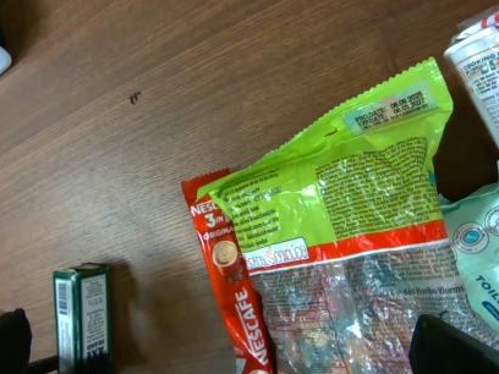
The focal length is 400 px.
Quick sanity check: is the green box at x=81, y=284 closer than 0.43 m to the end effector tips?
yes
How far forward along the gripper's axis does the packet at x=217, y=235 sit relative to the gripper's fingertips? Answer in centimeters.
roughly 14.6 cm
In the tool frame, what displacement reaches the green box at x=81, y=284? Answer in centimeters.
9.8 cm left; 10.5 cm down; 15.1 cm forward
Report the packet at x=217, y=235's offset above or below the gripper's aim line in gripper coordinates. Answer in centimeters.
6.2 cm down
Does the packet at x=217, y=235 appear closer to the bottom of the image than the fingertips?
no
